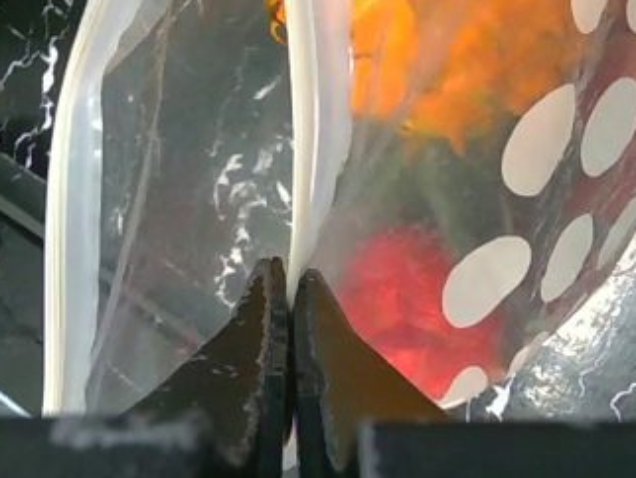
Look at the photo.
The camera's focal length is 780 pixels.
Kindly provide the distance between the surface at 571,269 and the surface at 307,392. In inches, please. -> About 6.1 inches
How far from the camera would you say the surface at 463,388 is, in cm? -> About 20.7 centimetres
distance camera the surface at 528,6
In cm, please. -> About 16.9 centimetres
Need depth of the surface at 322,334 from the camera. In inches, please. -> About 4.2 inches
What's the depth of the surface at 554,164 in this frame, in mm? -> About 195 millimetres
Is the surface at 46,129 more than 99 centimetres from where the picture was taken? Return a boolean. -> False
